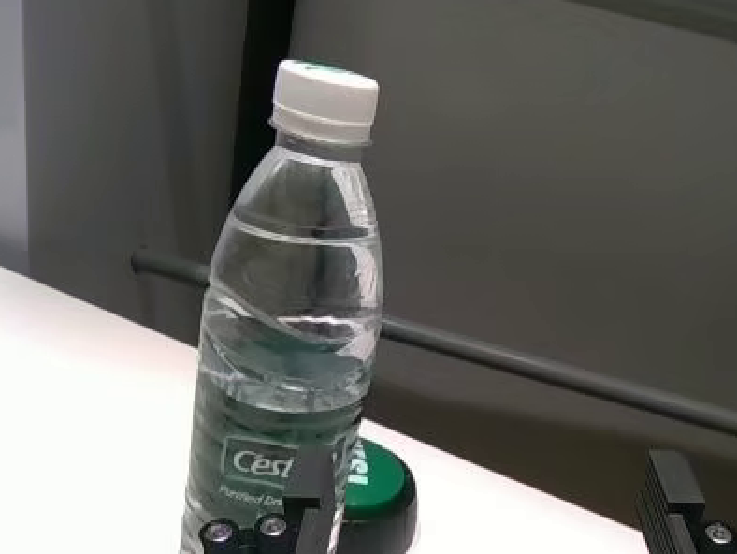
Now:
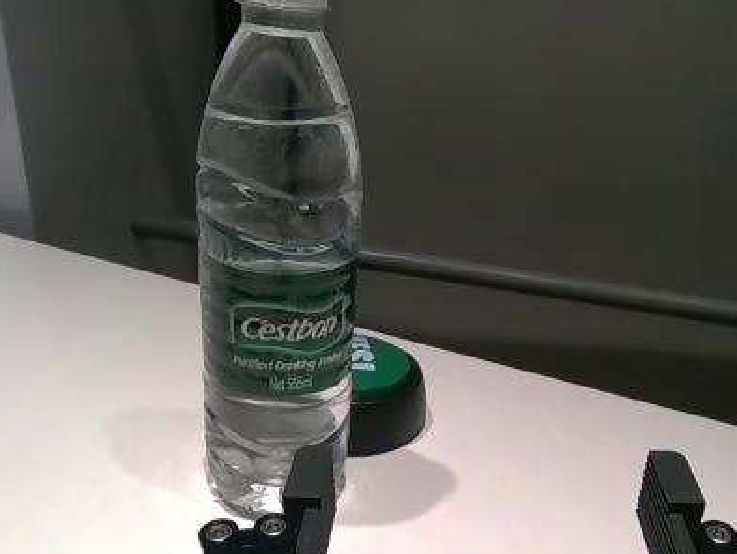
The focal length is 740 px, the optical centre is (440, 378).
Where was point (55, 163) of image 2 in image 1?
[61, 197]
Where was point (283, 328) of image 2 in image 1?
[278, 464]
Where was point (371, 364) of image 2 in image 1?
[365, 476]
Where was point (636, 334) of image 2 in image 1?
[631, 422]
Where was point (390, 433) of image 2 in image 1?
[377, 550]
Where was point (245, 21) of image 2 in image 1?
[280, 145]
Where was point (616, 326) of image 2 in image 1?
[611, 412]
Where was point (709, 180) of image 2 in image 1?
[721, 281]
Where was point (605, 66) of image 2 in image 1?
[630, 157]
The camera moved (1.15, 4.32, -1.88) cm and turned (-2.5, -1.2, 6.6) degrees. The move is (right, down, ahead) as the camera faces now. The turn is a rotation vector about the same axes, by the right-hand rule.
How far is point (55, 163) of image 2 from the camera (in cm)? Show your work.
In image 1: (61, 197)
Lens distortion: small
Without the rotation = (61, 197) rotated by (2.5, 1.2, -6.6) degrees = (56, 209)
Shift in y = 209 − 163 = 46 px
Pixels from centre = 209 − 378 = -169 px
Depth = (focal length × move down − pixels from centre × move ahead) ÷ shift = (740 × 4.32 − (-169) × (-1.88)) ÷ 46 = (3196.8 − 317.72) ÷ 46 = 2879.08 ÷ 46 = 62.6 cm
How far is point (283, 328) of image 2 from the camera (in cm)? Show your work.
In image 1: (278, 464)
Lens distortion: small
Without the rotation = (278, 464) rotated by (2.5, 1.2, -6.6) degrees = (304, 448)
Shift in y = 448 − 328 = 120 px
Pixels from centre = 448 − 378 = 70 px
Depth = (focal length × move down − pixels from centre × move ahead) ÷ shift = (740 × 4.32 − 70 × (-1.88)) ÷ 120 = (3196.8 − (-131.6)) ÷ 120 = 3328.4 ÷ 120 = 27.7 cm
